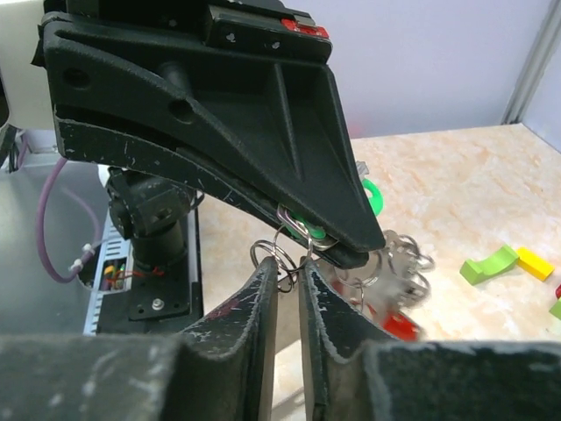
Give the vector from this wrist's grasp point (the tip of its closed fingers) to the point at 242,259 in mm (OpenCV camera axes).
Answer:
(-55, 45, 371)

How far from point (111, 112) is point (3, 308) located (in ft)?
1.484

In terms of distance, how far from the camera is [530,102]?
805mm

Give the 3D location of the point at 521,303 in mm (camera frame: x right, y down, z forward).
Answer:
(305, 117, 462)

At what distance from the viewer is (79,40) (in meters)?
0.119

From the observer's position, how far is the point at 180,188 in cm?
42.8

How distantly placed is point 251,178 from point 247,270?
0.386m

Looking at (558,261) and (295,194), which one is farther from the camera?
(558,261)

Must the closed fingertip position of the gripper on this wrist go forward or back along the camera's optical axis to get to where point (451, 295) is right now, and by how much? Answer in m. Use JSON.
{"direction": "forward", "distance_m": 0.323}

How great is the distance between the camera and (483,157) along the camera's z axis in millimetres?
708

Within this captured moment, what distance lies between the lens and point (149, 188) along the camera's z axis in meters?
0.414

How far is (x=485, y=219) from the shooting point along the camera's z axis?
57.9cm

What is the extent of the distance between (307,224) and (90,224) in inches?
20.47

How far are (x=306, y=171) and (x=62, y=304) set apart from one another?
0.441m

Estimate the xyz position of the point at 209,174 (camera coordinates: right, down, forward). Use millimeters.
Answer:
(-26, -13, 142)

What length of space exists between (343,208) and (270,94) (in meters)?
0.054

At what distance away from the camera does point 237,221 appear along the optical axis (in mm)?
576

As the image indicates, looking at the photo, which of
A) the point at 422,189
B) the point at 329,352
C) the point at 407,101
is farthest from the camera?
the point at 407,101

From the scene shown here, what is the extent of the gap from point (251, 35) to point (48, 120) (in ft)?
0.302

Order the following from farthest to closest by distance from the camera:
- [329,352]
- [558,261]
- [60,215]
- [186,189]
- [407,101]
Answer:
[407,101]
[60,215]
[558,261]
[186,189]
[329,352]

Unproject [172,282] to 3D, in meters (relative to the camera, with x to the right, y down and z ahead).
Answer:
(-0.135, 0.090, 0.479)

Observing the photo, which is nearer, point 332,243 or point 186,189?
point 332,243

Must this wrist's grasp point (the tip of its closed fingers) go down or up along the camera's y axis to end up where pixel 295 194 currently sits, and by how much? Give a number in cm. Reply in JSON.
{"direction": "up", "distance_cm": 2.7}

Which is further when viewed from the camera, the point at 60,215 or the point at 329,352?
the point at 60,215

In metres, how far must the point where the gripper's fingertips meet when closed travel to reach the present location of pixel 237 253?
0.386

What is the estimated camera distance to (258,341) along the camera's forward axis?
8.1cm

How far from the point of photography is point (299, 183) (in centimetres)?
13.4
